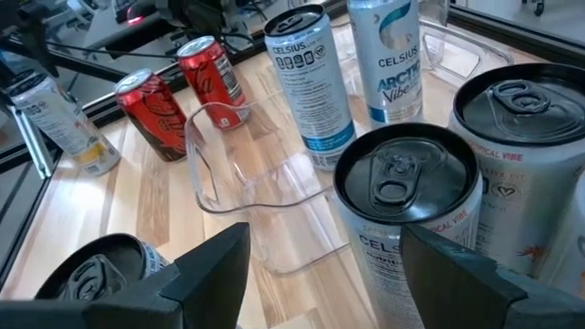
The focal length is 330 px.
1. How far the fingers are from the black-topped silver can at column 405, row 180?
4 cm.
